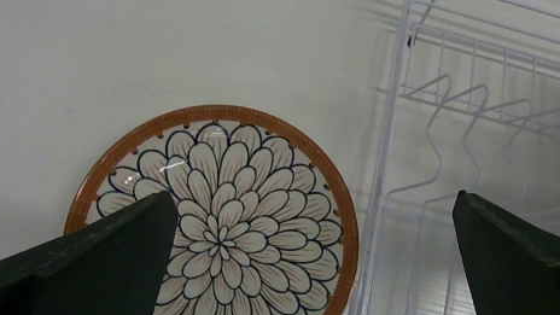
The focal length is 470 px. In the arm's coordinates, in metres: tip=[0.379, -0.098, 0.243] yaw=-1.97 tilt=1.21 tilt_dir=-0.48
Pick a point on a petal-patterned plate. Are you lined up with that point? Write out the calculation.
Petal-patterned plate: pixel (260, 274)
Going straight down, the gripper lands at: (259, 265)
Gap right in the picture ≈ 0.001 m
Gap up in the picture ≈ -0.007 m
Picture right, in the arm's axes = (cos(yaw), sin(yaw)) = (cos(-1.97), sin(-1.97)) = (-0.389, -0.921)
Picture up, in the arm's axes = (-sin(yaw), cos(yaw)) = (0.921, -0.389)
Move = gap right × picture right + gap up × picture up = 0.001 × (-0.389, -0.921) + (-0.007) × (0.921, -0.389) = (-0.007, 0.002) m
Target = tip + move = (0.379, -0.098) + (-0.007, 0.002) = (0.372, -0.096) m
Length of the move = √((-0.007)² + 0.002²) = 0.007 m
Lined up (within 0.02 m)? 0.007 < 0.02, so yes
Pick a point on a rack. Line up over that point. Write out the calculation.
Rack: pixel (514, 91)
Going straight down, the gripper lands at: (259, 265)
Gap right in the picture ≈ 0.239 m
Gap up in the picture ≈ 0.167 m
Picture right, in the arm's axes = (cos(yaw), sin(yaw)) = (cos(-1.97), sin(-1.97)) = (-0.389, -0.921)
Picture up, in the arm's axes = (-sin(yaw), cos(yaw)) = (0.921, -0.389)
Move = gap right × picture right + gap up × picture up = 0.239 × (-0.389, -0.921) + 0.167 × (0.921, -0.389) = (0.061, -0.285) m
Target = tip + move = (0.379, -0.098) + (0.061, -0.285) = (0.440, -0.383) m
Length of the move = √(0.061² + (-0.285)²) = 0.291 m
Lined up before the move (within 0.02 m)? 0.291 ≥ 0.02, so no
